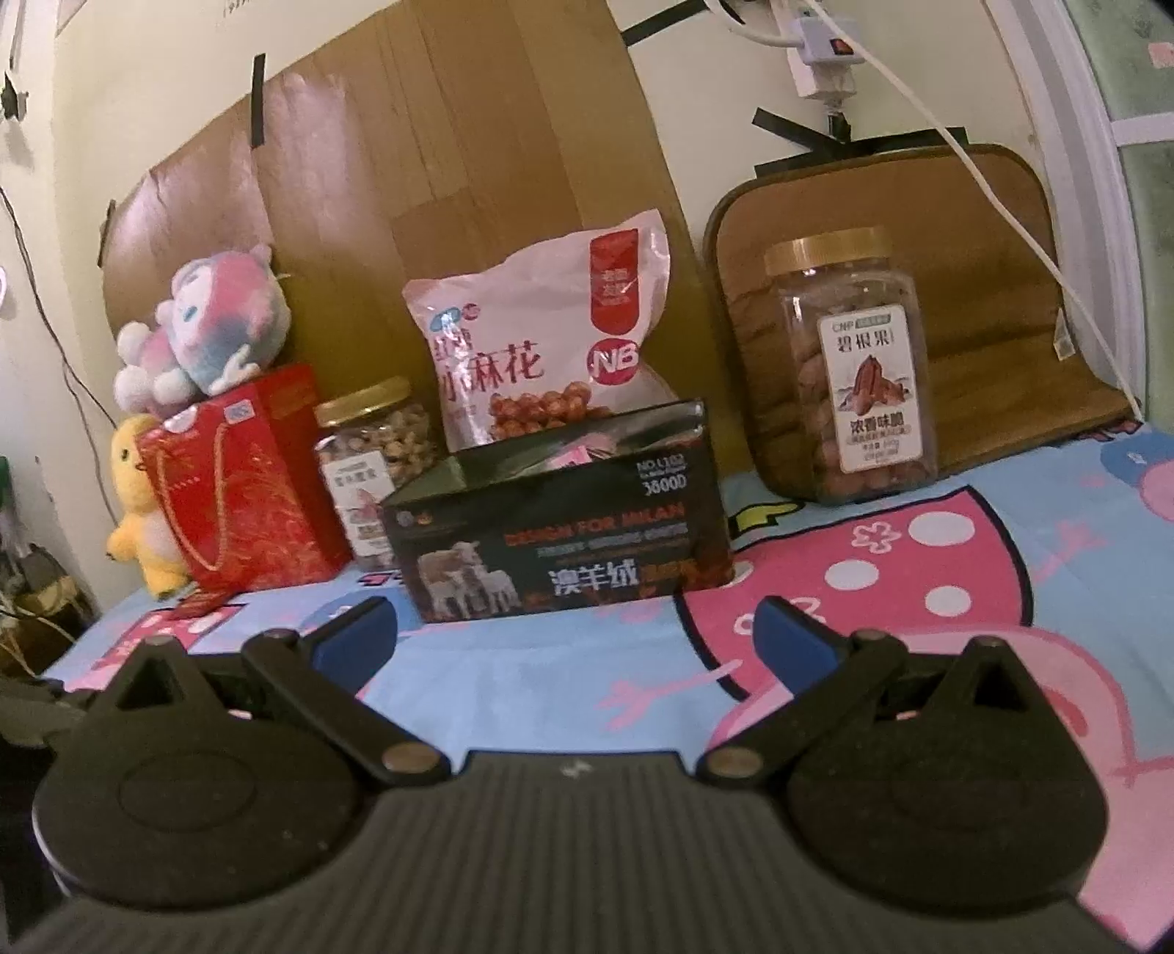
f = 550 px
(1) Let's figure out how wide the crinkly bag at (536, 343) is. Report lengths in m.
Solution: ~0.197 m
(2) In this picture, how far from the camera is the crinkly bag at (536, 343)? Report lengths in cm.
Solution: ~42.2 cm
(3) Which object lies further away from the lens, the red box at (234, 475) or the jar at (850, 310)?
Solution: the red box
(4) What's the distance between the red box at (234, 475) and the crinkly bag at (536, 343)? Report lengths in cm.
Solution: ~29.9 cm
